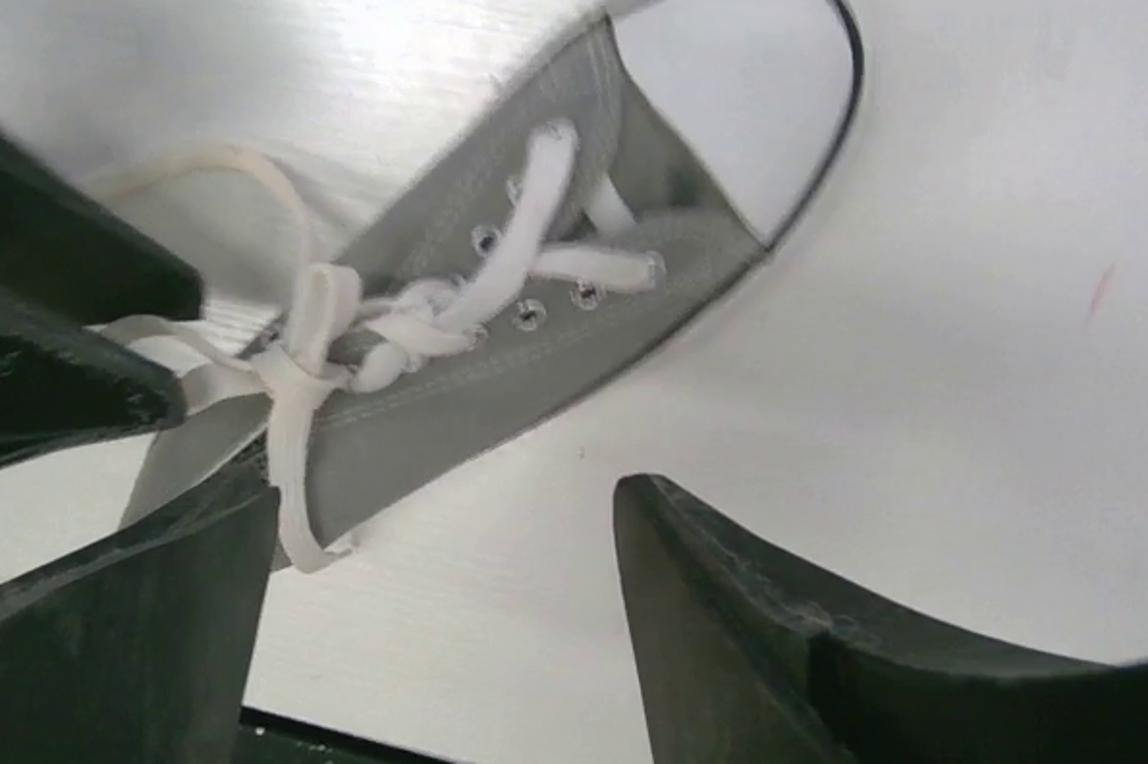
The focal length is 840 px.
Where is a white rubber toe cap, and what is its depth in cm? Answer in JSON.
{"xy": [736, 47], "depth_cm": 20.6}
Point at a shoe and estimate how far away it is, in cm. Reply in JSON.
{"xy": [622, 190], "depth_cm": 21.3}
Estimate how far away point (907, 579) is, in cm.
27.1
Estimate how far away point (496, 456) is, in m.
0.279
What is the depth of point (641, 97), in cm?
20.7
